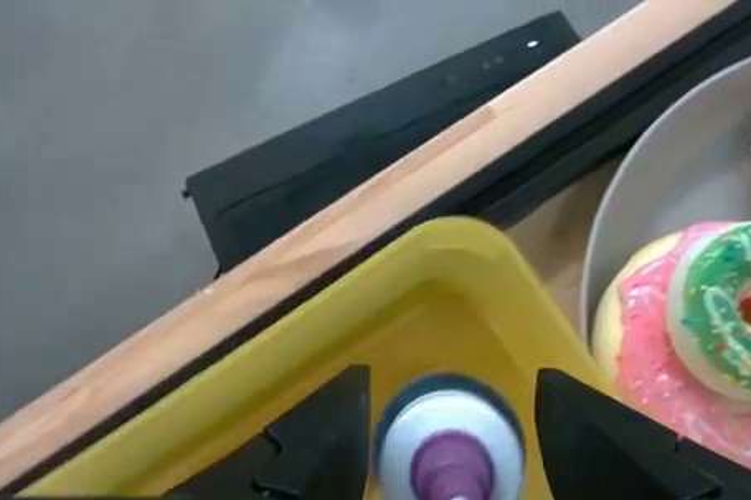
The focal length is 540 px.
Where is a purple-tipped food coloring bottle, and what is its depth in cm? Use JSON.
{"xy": [449, 459], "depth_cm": 9.0}
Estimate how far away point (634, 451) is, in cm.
7.1
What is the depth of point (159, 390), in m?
0.20
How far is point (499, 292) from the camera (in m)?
0.17
